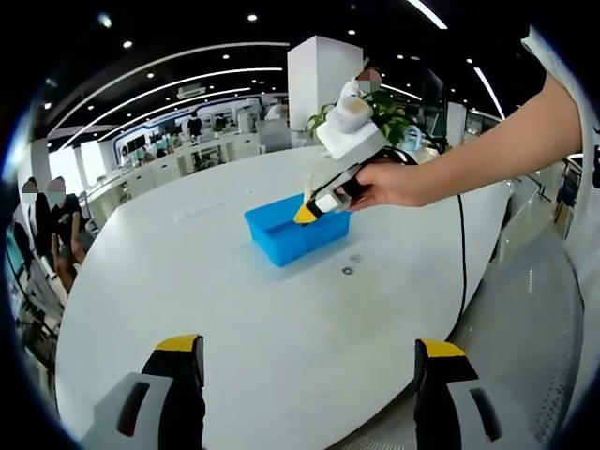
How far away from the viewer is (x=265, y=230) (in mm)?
385

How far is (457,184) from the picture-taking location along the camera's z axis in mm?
176

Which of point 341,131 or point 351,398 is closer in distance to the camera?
point 351,398

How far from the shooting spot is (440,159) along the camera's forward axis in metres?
0.181

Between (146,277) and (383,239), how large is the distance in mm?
479

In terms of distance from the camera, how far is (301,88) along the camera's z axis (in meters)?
2.450

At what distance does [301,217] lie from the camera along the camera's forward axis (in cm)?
30.0

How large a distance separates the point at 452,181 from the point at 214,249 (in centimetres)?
40.1

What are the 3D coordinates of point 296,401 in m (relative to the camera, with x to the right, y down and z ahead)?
(-0.014, 0.160, 0.152)

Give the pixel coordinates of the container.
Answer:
(291, 231)

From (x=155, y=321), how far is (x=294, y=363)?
0.734 feet

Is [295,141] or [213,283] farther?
[295,141]

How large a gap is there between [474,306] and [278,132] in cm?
267.3

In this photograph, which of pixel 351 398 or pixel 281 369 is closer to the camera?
pixel 351 398

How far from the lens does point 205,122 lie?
3856 mm

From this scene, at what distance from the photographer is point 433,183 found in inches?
7.47

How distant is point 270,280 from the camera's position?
28.9 cm

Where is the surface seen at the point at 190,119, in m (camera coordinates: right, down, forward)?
(-3.044, -3.124, 3.595)
